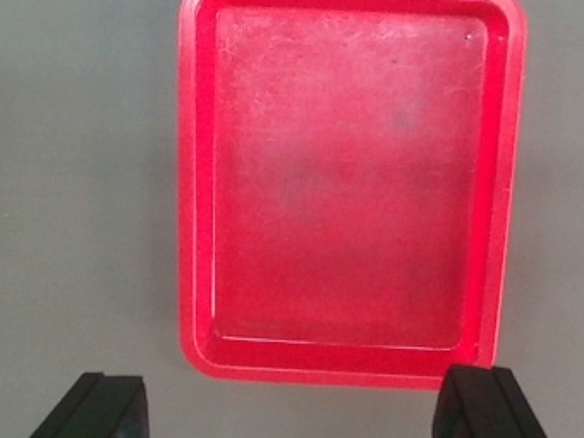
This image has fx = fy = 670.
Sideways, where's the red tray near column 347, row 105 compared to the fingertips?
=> right 21 mm
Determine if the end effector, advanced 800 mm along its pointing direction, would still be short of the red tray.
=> nope
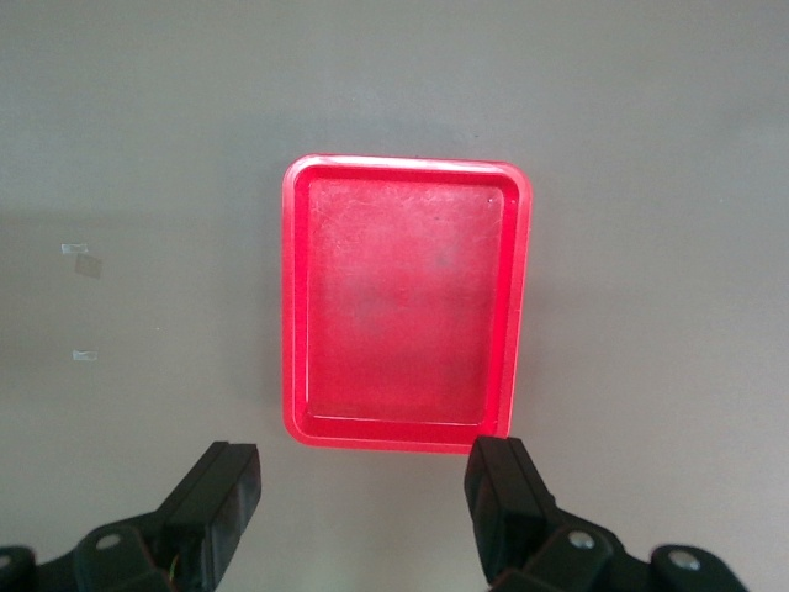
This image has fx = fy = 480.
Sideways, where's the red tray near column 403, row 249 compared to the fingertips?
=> right 21 mm
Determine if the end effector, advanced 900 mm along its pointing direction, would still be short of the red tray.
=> nope
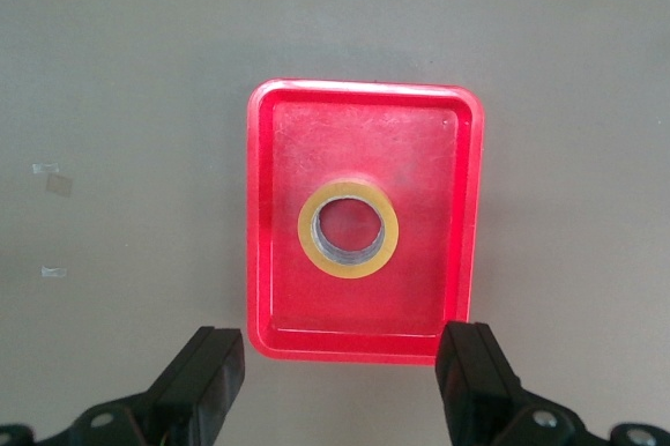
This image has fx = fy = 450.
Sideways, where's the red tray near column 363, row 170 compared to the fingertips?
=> right 3 mm
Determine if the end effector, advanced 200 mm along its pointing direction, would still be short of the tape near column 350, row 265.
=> yep
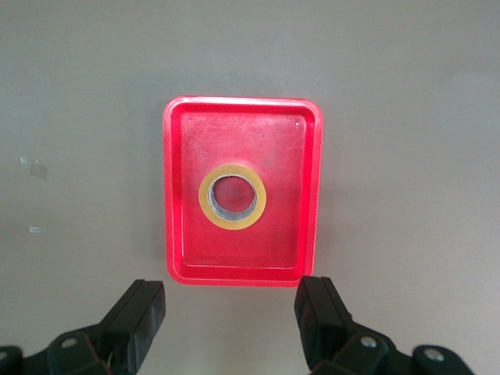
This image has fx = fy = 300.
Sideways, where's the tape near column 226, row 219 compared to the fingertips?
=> left 29 mm
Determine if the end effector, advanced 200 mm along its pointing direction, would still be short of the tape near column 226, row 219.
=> yep
